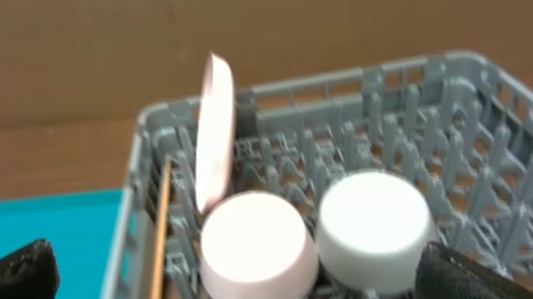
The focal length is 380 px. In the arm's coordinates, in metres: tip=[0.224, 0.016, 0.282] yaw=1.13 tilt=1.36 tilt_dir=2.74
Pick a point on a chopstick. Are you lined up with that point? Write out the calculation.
Chopstick: at (162, 223)
Going straight down, the gripper lands: below the image
Offset right in the image ≈ -0.134 m
Offset up in the image ≈ 0.240 m
Image right, in the arm's axes = (cos(yaw), sin(yaw)) = (cos(1.13), sin(1.13)) = (0.427, 0.904)
Image up, in the arm's axes = (-sin(yaw), cos(yaw)) = (-0.904, 0.427)
Move = offset right × image right + offset up × image up = -0.134 × (0.427, 0.904) + 0.240 × (-0.904, 0.427) = (-0.274, -0.019) m
Goal = tip + move = (0.224, 0.016) + (-0.274, -0.019) = (-0.050, -0.003) m
Length of the move = √((-0.274)² + (-0.019)²) = 0.275 m
Lined up (within 0.02 m)? 0.275 ≥ 0.02, so no
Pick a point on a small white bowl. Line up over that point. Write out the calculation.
Small white bowl: at (376, 229)
Going straight down, the gripper lands: below the image
Offset right in the image ≈ 0.092 m
Offset up in the image ≈ 0.152 m
Image right, in the arm's axes = (cos(yaw), sin(yaw)) = (cos(1.13), sin(1.13)) = (0.427, 0.904)
Image up, in the arm's axes = (-sin(yaw), cos(yaw)) = (-0.904, 0.427)
Move = offset right × image right + offset up × image up = 0.092 × (0.427, 0.904) + 0.152 × (-0.904, 0.427) = (-0.098, 0.148) m
Goal = tip + move = (0.224, 0.016) + (-0.098, 0.148) = (0.126, 0.164) m
Length of the move = √((-0.098)² + 0.148²) = 0.178 m
Lined up to begin with (within 0.02 m)? 0.178 ≥ 0.02, so no
